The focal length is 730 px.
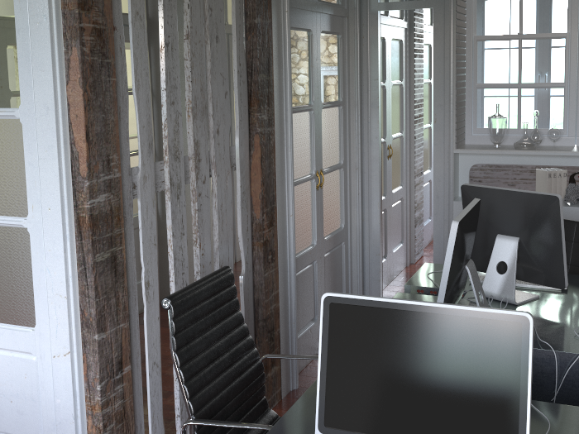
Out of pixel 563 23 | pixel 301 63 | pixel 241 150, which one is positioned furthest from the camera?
pixel 563 23

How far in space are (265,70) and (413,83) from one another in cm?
301

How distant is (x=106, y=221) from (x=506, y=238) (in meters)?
1.69

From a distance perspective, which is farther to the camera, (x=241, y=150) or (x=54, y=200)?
(x=241, y=150)

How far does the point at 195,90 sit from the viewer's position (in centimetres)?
307

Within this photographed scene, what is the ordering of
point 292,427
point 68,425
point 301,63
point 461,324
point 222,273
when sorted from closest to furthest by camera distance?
point 461,324
point 292,427
point 222,273
point 68,425
point 301,63

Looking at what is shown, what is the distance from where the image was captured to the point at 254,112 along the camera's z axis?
3.55 metres

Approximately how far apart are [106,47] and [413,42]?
424cm

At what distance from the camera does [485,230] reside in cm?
325

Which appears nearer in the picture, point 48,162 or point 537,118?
point 48,162

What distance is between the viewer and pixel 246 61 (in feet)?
11.4

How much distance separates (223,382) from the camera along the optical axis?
2.57 m

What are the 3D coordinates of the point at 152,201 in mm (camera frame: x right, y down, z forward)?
(-525, -62, 2838)

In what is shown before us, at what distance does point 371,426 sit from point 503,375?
0.33 m

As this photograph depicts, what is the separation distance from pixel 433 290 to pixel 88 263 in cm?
163

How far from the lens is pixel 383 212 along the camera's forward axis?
5.80 metres

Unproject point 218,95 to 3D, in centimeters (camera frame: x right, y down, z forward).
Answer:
(-32, -54, 325)

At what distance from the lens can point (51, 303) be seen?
9.60 feet

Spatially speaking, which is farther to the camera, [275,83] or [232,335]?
[275,83]

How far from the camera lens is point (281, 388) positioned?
13.1 ft

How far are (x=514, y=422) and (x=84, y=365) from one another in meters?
1.53

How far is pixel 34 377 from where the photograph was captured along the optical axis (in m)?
3.07

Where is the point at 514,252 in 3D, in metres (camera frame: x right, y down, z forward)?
(0.96, 0.15, 3.12)
